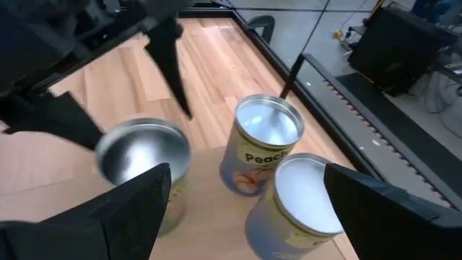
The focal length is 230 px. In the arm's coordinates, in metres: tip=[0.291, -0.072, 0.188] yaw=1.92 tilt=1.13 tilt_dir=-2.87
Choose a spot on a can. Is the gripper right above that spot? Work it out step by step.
Can: pixel (267, 131)
Going straight down, the gripper lands: below the picture
Offset right in the picture ~ 0.033 m
Offset up in the picture ~ 0.084 m
Picture right, in the arm's axes = (cos(yaw), sin(yaw)) = (cos(1.92), sin(1.92)) = (-0.342, 0.940)
Picture up, in the arm's axes = (-sin(yaw), cos(yaw)) = (-0.940, -0.342)
Move = offset right * picture right + offset up * picture up = 0.033 * (-0.342, 0.940) + 0.084 * (-0.940, -0.342) = (-0.090, 0.002) m
Target = tip + move = (0.291, -0.072) + (-0.090, 0.002) = (0.201, -0.070) m
Distance to move = sqrt((-0.090)**2 + 0.002**2) = 0.090 m
Lined up (within 0.02 m)? 0.090 >= 0.02, so no
